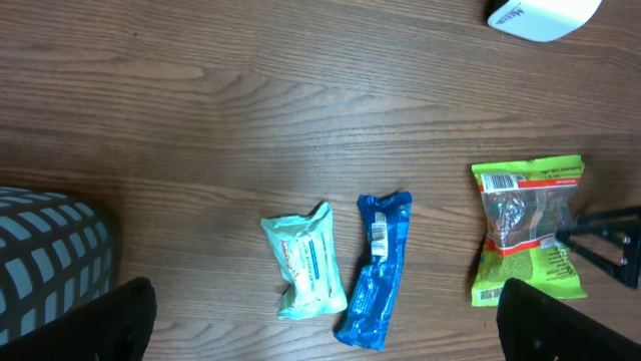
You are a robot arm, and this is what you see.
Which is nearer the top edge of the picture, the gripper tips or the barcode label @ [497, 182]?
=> the barcode label @ [497, 182]
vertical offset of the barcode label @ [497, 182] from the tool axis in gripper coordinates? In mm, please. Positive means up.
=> -99
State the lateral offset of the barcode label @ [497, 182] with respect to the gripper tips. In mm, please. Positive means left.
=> -210
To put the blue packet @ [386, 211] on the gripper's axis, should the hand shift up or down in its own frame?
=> down
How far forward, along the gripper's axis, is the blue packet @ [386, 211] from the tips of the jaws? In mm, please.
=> 242
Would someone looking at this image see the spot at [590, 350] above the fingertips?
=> no
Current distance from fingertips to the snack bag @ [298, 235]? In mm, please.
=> 248
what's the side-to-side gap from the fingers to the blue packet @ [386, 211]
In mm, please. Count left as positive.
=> -72
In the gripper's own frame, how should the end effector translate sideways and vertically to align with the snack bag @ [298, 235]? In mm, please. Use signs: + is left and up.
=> [24, -128]
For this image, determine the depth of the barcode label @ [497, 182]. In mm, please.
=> 387
